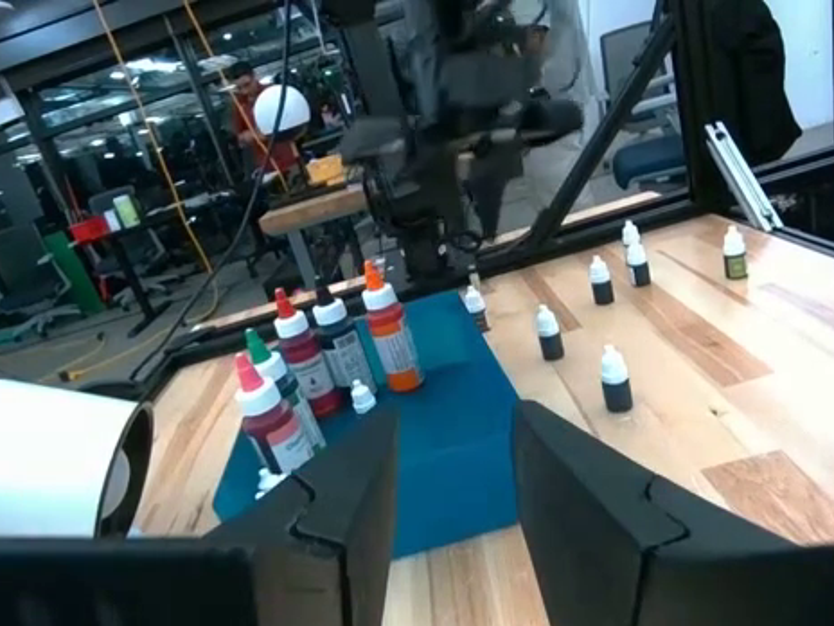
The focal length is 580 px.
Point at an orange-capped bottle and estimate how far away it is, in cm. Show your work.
Location: (390, 333)
Opposite edges: (370, 262), (407, 391)
Apparent span = √((407 − 370)² + (391 − 262)²) = 134 px
Actual span ≈ 12.0 cm
Depth = focal length × actual span / apparent span = 580 × 12.0 / 134 = 51.9 cm
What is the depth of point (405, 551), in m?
0.34
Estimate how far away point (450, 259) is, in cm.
75.7
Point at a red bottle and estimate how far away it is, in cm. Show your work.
Location: (270, 425)
Opposite edges: (241, 428), (283, 401)
Apparent span = √((283 − 241)² + (428 − 401)²) = 50 px
Actual span ≈ 3.4 cm
Depth = focal length × actual span / apparent span = 580 × 3.4 / 50 = 39.4 cm
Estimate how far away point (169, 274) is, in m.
3.84
